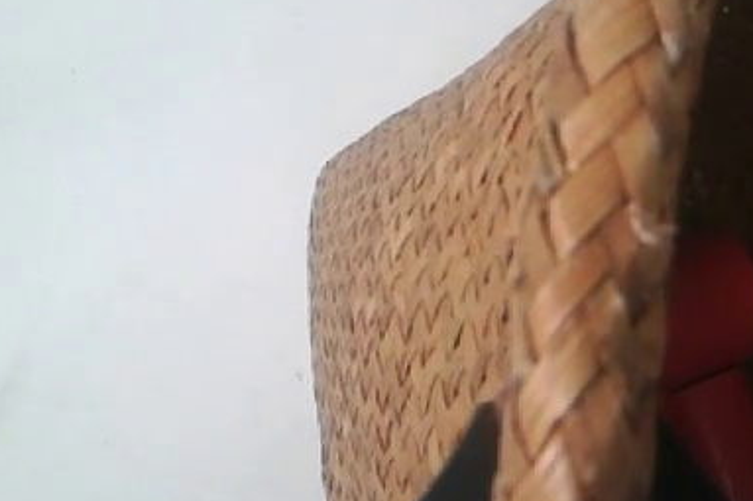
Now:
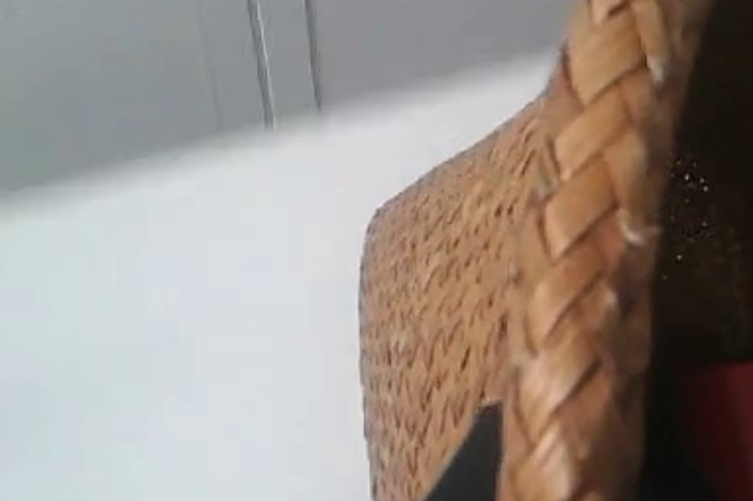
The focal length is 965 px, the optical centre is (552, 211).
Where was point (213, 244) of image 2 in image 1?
[162, 2]
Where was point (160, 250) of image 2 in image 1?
[96, 6]
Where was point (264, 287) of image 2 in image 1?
[226, 56]
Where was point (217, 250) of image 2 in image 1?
[167, 9]
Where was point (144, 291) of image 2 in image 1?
[77, 54]
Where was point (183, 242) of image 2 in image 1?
out of view
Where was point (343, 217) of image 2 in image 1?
out of view
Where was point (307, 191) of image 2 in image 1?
out of view
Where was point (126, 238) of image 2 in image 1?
out of view
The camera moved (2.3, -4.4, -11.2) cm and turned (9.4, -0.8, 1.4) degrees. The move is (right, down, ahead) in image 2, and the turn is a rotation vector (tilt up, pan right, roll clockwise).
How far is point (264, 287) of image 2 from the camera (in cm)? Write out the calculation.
In image 1: (226, 56)
Lens distortion: small
Without the rotation = (226, 56) rotated by (-9.4, 0.8, -1.4) degrees = (243, 224)
Disparity in y = 224 - 287 = -63 px
Pixels from centre = 224 - 211 = 13 px
Depth = (focal length * move down - pixels from centre * move ahead) / disparity = (965 * (-4.4) - 13 * (-11.2)) / (-63) = (-4246 - (-145.6)) / (-63) = -4100.4 / (-63) = 65.1 cm
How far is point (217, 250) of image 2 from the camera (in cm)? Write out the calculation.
In image 1: (167, 9)
Lens distortion: small
Without the rotation = (167, 9) rotated by (-9.4, 0.8, -1.4) degrees = (187, 180)
Disparity in y = 180 - 250 = -70 px
Pixels from centre = 180 - 211 = -31 px
Depth = (focal length * move down - pixels from centre * move ahead) / disparity = (965 * (-4.4) - (-31) * (-11.2)) / (-70) = (-4246 - 347.2) / (-70) = -4593.2 / (-70) = 65.6 cm
